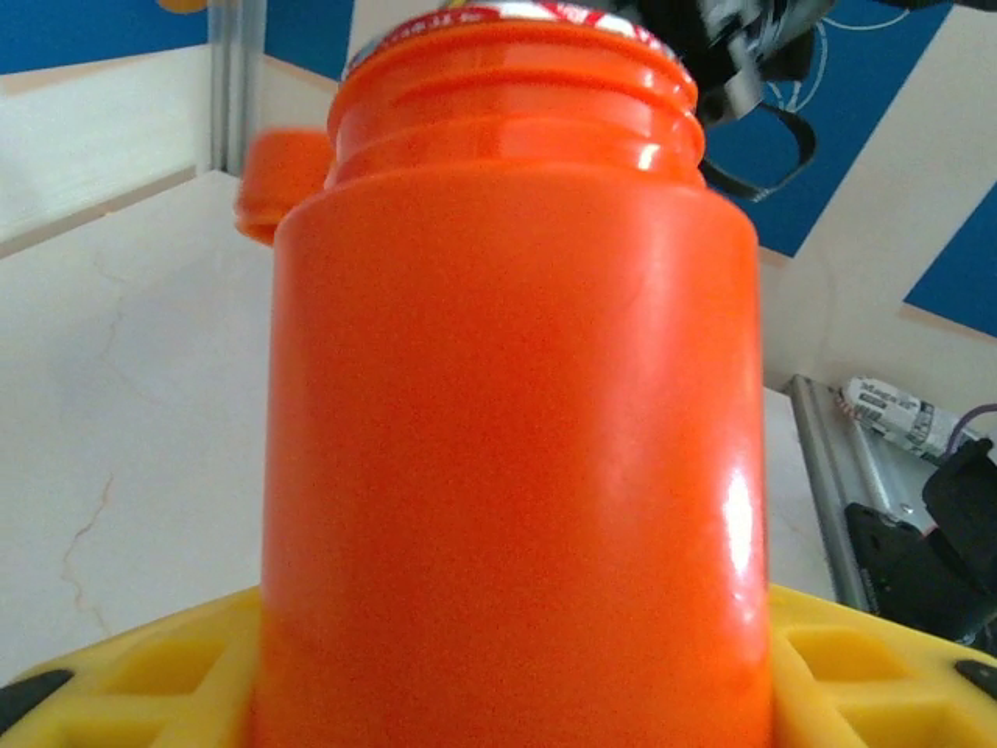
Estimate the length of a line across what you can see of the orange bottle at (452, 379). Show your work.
Physical size ≈ 5.2 cm
Edge pixels: (271, 384), (758, 371)
Size in the image = sqrt((758 - 271)^2 + (384 - 371)^2) = 487 px
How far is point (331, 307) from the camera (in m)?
0.059
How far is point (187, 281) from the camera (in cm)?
53.1
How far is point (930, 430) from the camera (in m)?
0.627
